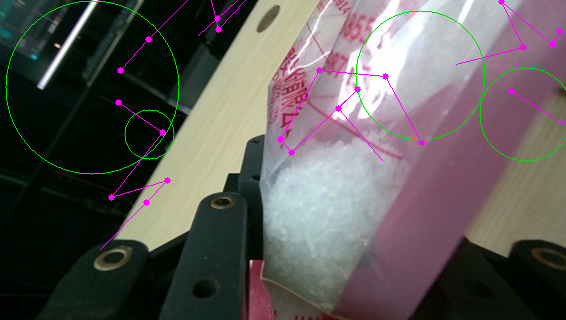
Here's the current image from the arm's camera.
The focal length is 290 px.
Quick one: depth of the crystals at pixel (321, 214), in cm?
6.6cm.
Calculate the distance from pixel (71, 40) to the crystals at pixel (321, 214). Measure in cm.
146.3cm.
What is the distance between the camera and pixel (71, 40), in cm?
115.0cm.
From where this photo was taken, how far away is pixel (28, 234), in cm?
110.8cm.
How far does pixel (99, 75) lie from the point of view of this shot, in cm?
94.6cm.
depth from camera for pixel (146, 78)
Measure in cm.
148.7cm.
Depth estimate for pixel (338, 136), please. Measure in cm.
6.7cm.
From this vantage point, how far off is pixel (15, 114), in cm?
119.3cm.
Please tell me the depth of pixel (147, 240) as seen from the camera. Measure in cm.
38.8cm.
